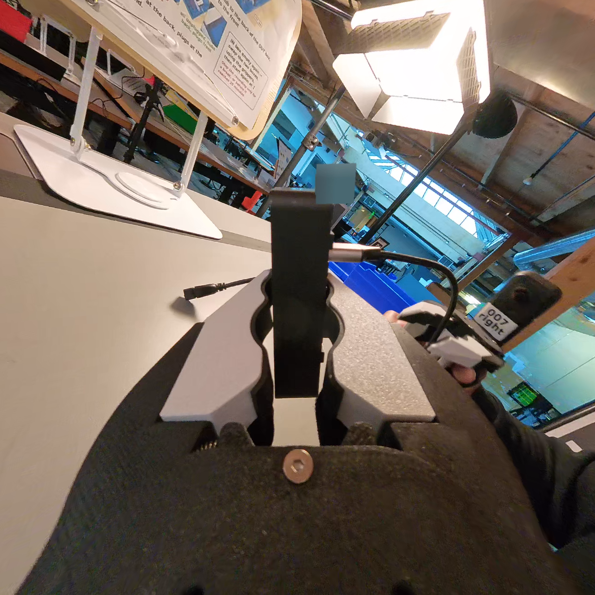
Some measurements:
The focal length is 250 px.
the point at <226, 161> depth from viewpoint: 2048 millimetres
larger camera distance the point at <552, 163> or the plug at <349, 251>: the point at <552, 163>
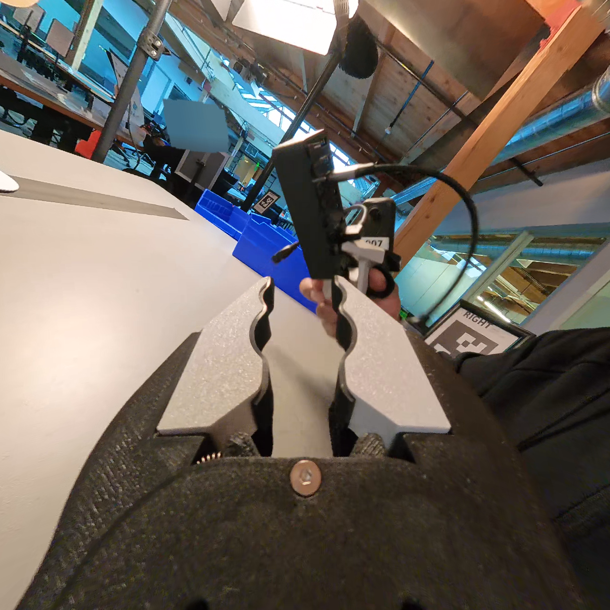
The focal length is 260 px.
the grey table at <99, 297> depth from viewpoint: 217 millimetres
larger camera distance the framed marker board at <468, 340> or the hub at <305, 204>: the framed marker board
